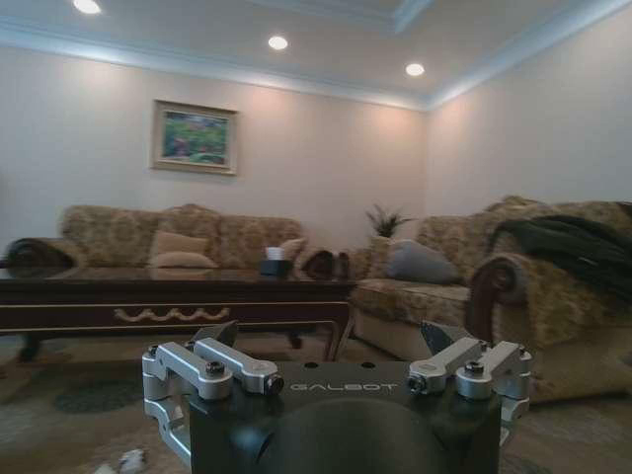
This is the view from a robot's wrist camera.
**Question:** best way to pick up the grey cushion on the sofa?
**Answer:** Pinch a corner or edge, then lift

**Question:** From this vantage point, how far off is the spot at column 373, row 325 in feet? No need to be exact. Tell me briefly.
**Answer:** 8 ft from the camera.

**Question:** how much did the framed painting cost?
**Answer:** I can't tell the painting's price from a photo.

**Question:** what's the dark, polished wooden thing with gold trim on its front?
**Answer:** A coffee table

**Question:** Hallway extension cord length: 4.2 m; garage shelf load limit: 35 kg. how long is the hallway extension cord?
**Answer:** The hallway extension cord is 4.2 m long.

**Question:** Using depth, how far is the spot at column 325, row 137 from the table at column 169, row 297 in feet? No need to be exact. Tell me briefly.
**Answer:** roughly 10 ft

